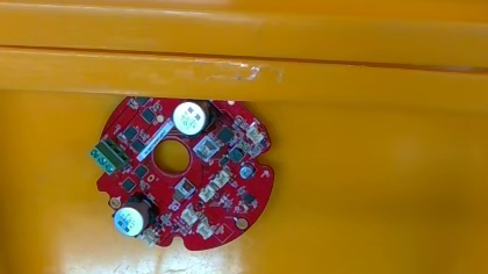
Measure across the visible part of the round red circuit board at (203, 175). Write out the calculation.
Physical span ≈ 8.5 cm
Endpoints: (103, 171), (273, 179)
Apparent span = √((273 − 103)² + (179 − 171)²) = 170 px
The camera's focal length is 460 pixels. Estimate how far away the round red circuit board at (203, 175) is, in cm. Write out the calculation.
Depth = focal length × physical span ÷ apparent span = 460 × 8.5 ÷ 170 = 23.0 cm
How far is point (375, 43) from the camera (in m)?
0.15
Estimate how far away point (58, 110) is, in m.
0.23
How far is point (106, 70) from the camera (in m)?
0.16
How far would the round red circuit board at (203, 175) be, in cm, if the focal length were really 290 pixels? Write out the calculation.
Depth = focal length × physical span ÷ apparent span = 290 × 8.5 ÷ 170 = 14.5 cm
